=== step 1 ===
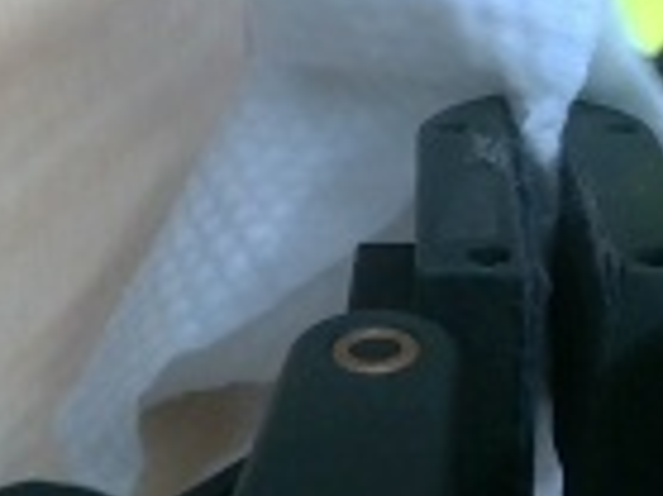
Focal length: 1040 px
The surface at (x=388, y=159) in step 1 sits 0.094 meters from the camera.
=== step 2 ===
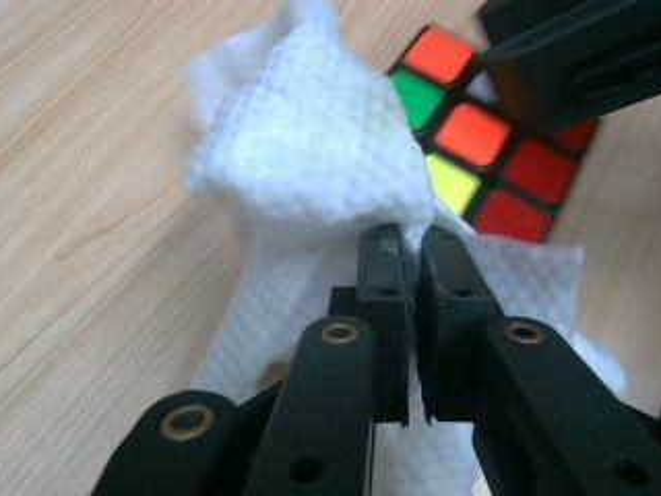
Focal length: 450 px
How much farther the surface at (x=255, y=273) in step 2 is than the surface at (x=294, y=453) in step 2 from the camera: 0.066 meters.
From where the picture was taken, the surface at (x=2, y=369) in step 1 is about 0.142 meters away.
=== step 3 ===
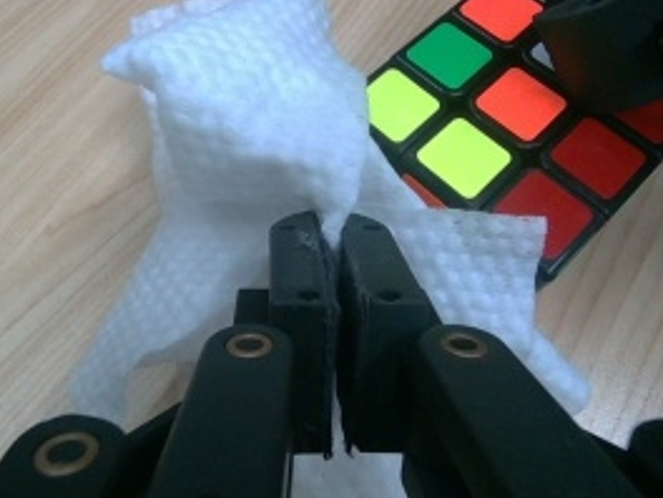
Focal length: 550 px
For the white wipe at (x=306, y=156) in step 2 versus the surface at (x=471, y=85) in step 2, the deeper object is the surface at (x=471, y=85) in step 2.
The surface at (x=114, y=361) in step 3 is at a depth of 0.107 meters.
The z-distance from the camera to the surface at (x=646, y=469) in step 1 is 0.065 meters.
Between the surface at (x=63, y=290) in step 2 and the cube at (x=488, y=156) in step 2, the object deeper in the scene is the surface at (x=63, y=290) in step 2.
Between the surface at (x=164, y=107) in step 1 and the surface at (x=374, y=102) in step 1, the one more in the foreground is the surface at (x=374, y=102) in step 1.
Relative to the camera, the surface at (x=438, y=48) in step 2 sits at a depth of 0.117 meters.
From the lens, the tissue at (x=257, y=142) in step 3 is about 0.082 meters away.
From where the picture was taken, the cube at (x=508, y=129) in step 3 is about 0.116 meters away.
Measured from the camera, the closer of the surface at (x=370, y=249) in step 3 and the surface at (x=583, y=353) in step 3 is the surface at (x=370, y=249) in step 3.
